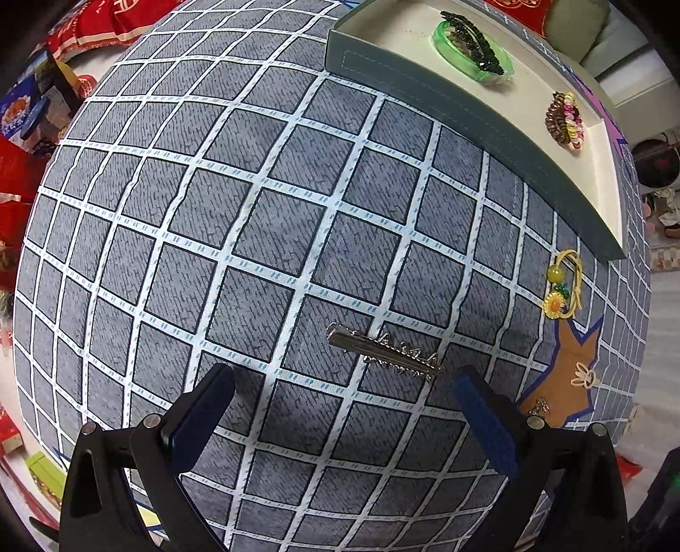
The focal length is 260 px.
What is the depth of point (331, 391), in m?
0.132
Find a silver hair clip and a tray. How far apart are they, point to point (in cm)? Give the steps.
Silver hair clip: at (385, 356), depth ≈ 13.6 cm
Tray: at (468, 111), depth ≈ 13.3 cm
Difference in the image plane ≈ 16.9 cm
Depth difference = 13.6 − 13.3 = 0.3 cm
Straight-line distance = √(difference in the image plane² + depth difference²) = √(16.9² + 0.3²) = 16.9 cm
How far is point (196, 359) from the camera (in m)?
0.121
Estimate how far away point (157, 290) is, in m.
0.118
